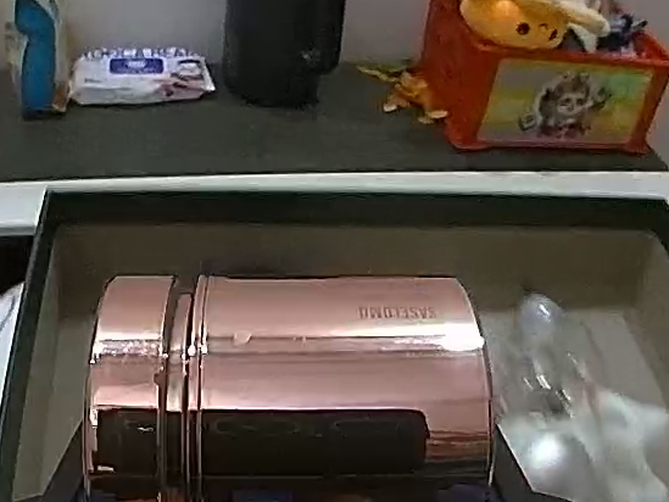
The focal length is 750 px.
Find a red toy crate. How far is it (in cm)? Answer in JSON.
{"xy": [542, 81], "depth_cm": 93.9}
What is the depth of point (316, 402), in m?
0.10
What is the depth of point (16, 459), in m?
0.22
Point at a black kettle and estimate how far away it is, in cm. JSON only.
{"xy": [280, 32], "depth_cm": 95.2}
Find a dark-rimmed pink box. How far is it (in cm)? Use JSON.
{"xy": [31, 367], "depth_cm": 24.6}
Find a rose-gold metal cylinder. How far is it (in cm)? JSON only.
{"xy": [286, 416], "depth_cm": 9.5}
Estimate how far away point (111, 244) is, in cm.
30.4
